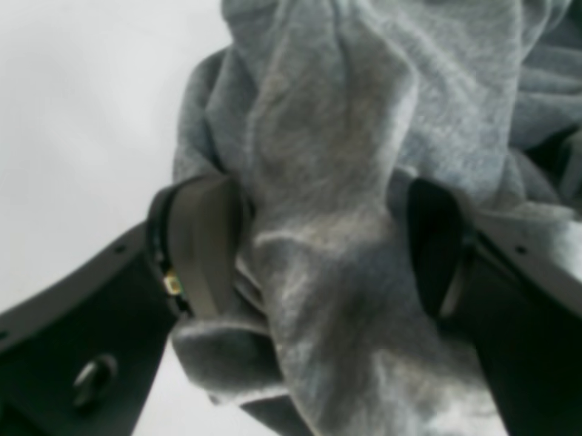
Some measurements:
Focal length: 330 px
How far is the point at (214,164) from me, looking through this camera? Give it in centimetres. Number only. 11.1
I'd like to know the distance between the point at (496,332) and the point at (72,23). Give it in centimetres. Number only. 22.8
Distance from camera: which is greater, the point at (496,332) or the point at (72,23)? point at (72,23)
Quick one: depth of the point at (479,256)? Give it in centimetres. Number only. 7.0
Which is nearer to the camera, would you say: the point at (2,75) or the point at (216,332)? point at (216,332)
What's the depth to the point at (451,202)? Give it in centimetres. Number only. 7.7
